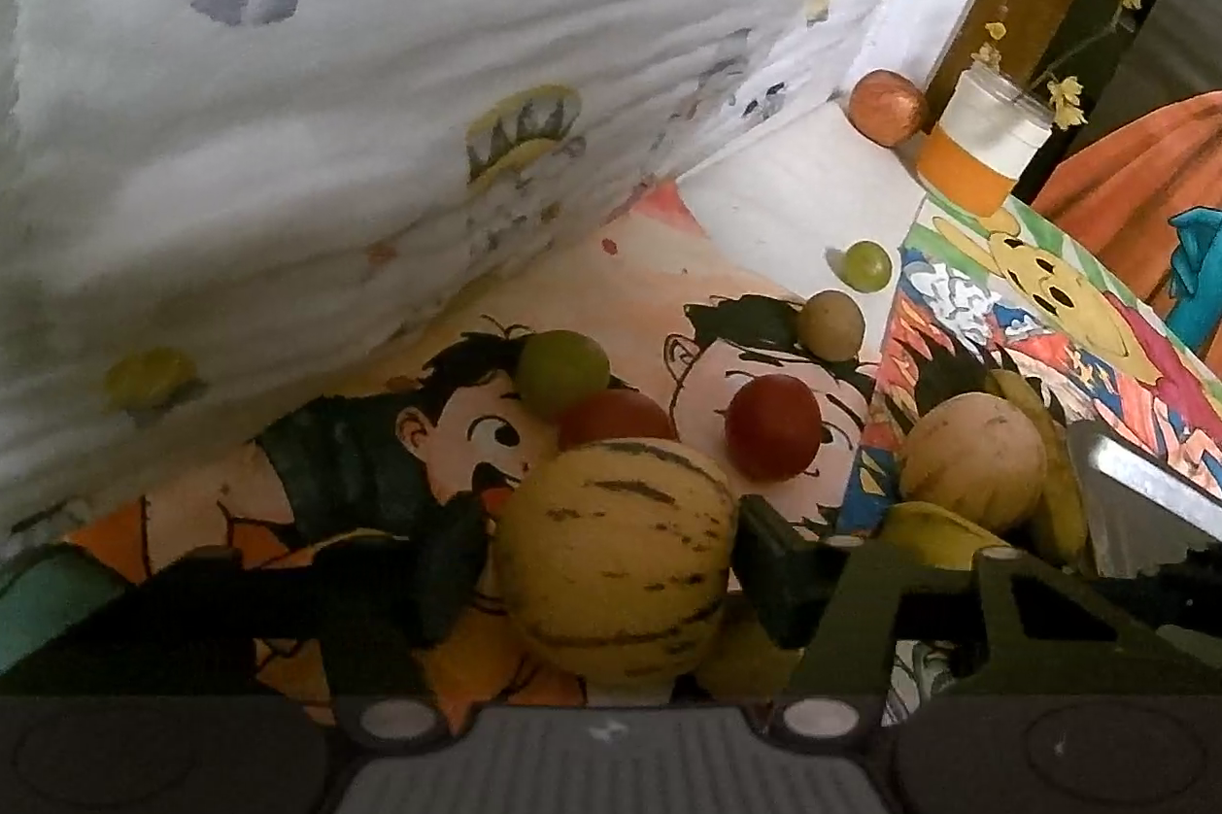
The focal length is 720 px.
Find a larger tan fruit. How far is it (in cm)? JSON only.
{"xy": [610, 541], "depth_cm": 12.7}
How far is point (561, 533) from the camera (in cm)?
13.0
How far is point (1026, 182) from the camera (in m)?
0.76
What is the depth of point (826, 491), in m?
0.23
